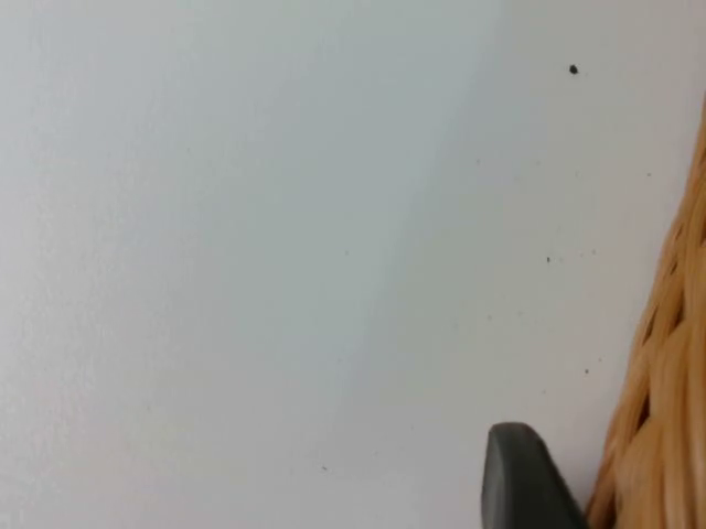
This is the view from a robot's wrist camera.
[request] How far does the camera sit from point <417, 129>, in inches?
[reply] Approximately 7 in.
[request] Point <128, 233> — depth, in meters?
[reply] Approximately 0.16 m.
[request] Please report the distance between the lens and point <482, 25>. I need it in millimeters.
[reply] Approximately 181 mm.
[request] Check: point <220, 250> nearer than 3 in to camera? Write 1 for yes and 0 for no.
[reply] 0
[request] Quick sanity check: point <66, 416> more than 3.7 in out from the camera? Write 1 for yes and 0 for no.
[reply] 1
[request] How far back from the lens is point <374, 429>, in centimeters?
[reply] Approximately 15 cm.
